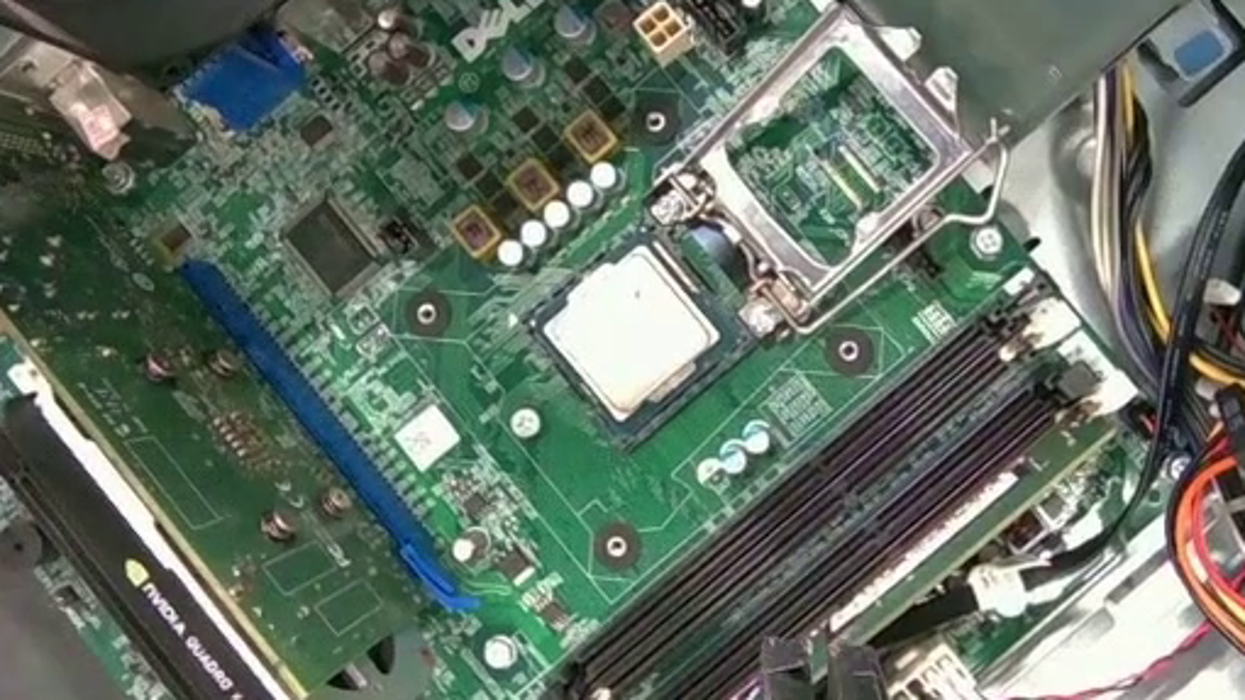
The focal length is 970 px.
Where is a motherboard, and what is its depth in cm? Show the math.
Location: (570, 335)
Edges: (94, 646), (915, 74)
Span in pixels = √((915 - 94)² + (646 - 74)²) = 1001 px
Real span ≈ 24.6 cm
Depth = focal length × real span / span in pixels = 970 × 24.6 / 1001 = 23.8 cm
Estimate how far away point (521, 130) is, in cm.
24.4
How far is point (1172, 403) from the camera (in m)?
0.223
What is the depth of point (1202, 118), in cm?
25.0
